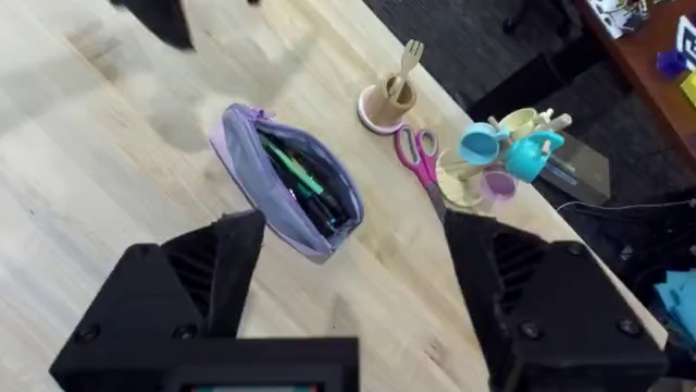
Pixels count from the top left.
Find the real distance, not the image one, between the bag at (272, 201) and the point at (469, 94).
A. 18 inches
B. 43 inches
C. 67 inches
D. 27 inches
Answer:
C
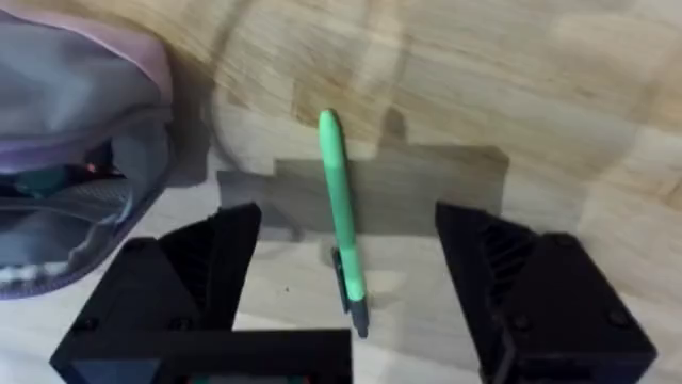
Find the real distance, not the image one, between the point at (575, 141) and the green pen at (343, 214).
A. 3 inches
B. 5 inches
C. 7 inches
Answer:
B
